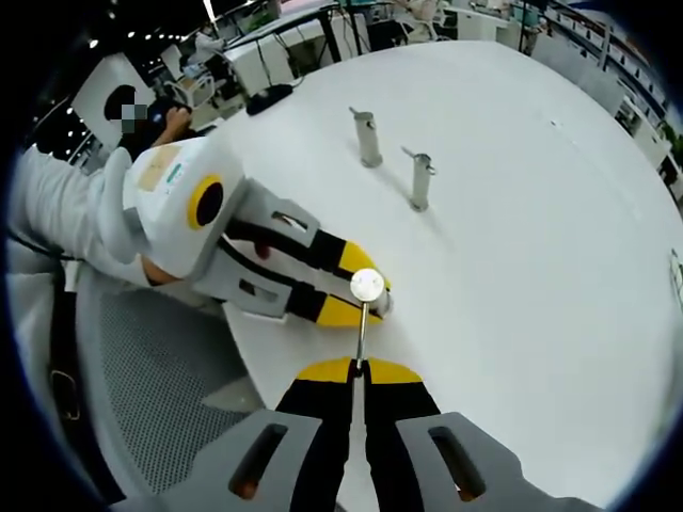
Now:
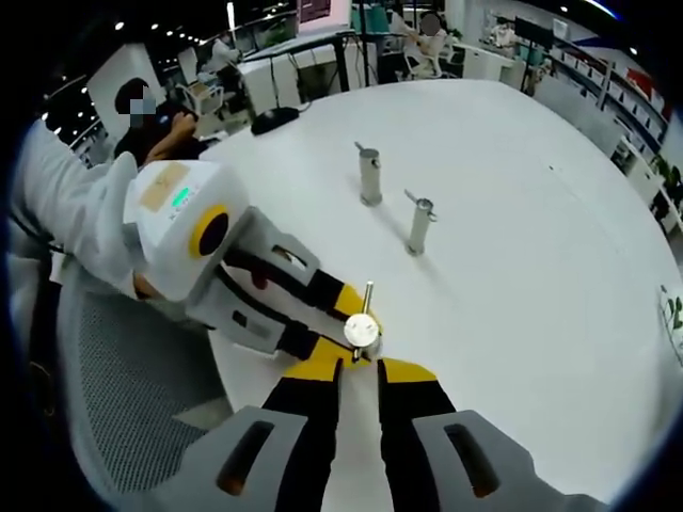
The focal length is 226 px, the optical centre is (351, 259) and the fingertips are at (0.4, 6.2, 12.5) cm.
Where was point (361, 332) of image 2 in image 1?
[367, 286]
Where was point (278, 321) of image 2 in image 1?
[284, 284]
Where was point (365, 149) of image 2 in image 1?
[359, 113]
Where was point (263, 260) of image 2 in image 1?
[263, 227]
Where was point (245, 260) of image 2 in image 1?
[247, 231]
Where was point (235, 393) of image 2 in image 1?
[254, 368]
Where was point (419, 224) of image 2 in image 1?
[420, 180]
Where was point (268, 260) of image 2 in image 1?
[268, 227]
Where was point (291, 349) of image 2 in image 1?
[300, 311]
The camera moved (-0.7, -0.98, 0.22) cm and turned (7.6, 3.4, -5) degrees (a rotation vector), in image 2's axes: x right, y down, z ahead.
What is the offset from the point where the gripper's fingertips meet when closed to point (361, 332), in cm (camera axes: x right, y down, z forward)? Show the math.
In image 1: (367, 286)
Lens distortion: too large to triangulate
Estimated depth ≈ 11.9 cm
Right of the camera ≈ 0.5 cm
Down from the camera ≈ 4.0 cm
From the fingertips = (right, down, depth) − fingertips = (0.5, 4.0, 11.9) − (0.4, 6.2, 12.5) = (0.1, -2.2, -0.6) cm
Would the fingertips close on that exact spot? no
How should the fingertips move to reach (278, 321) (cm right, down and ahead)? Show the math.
In image 1: (284, 284)
Lens distortion: too large to triangulate
Estimated depth ≈ 13.2 cm
Right of the camera ≈ -4.6 cm
Down from the camera ≈ 3.9 cm
From the fingertips = (right, down, depth) − fingertips = (-4.6, 3.9, 13.2) − (0.4, 6.2, 12.5) = (-5.0, -2.3, 0.7) cm
Would the fingertips close on that exact spot? no
